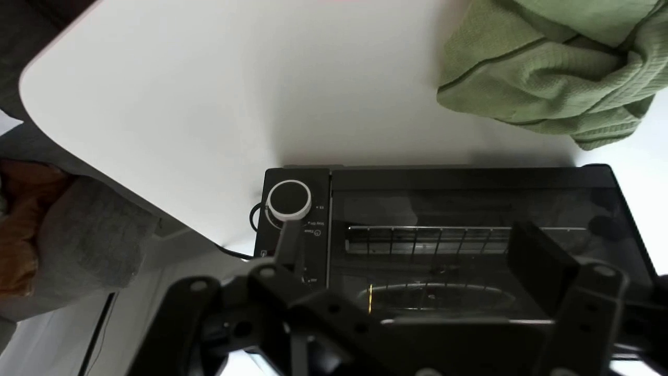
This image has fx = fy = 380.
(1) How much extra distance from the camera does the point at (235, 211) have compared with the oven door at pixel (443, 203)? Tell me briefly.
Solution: Looks like 13.4 cm.
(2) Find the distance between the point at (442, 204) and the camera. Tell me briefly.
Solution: Depth: 38.6 cm.
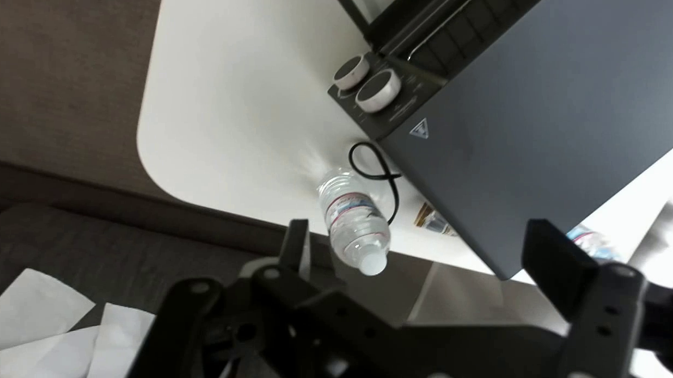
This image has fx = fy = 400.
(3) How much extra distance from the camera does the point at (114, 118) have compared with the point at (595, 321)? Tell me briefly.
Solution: Looks like 112.6 cm.
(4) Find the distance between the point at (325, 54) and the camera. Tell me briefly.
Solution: Depth: 48.8 cm.
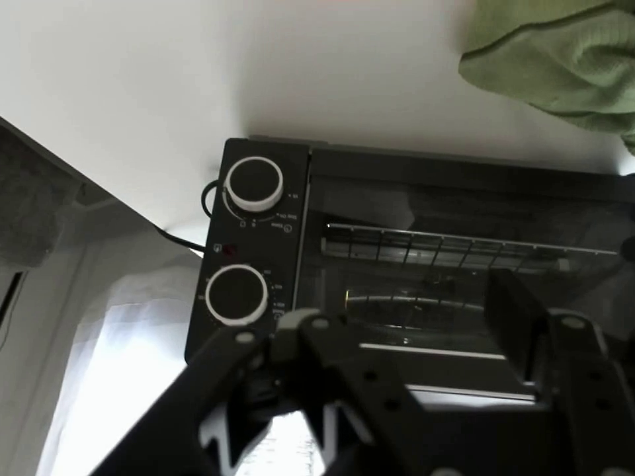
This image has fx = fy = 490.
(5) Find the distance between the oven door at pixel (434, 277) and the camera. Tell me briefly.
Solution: Depth: 39.9 cm.
